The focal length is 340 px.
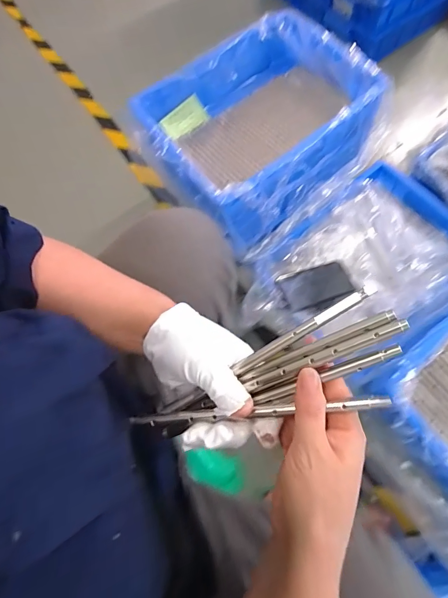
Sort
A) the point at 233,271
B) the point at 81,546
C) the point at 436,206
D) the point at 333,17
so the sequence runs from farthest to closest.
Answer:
1. the point at 333,17
2. the point at 436,206
3. the point at 233,271
4. the point at 81,546

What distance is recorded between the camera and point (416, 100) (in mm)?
894

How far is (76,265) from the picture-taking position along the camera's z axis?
328mm

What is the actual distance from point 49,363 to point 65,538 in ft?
0.299

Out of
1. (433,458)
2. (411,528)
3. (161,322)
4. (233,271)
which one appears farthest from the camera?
(411,528)

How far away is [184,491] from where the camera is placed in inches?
16.04

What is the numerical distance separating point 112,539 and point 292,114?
0.663 meters

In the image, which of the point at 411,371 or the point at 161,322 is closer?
the point at 161,322

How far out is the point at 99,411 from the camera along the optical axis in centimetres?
27.0

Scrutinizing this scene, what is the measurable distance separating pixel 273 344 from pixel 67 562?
0.164m

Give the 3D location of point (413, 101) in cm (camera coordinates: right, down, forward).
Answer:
(61.1, -63.6, 89.7)

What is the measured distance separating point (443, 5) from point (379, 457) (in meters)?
1.299

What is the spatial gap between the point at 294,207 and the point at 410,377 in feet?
1.137

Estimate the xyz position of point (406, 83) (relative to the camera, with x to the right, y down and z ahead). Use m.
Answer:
(0.585, -0.690, 0.883)

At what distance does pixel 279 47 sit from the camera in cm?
63.3

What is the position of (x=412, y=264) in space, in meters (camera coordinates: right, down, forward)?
(0.372, -0.073, 0.615)

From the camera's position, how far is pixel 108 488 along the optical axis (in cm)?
25.7

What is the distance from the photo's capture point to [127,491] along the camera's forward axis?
0.899 ft

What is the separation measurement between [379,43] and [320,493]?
3.838 feet

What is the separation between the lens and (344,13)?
0.799 m

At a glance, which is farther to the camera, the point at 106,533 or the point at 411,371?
the point at 411,371

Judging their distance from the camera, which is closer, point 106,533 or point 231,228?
point 106,533

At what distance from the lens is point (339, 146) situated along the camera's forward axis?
1.882 feet
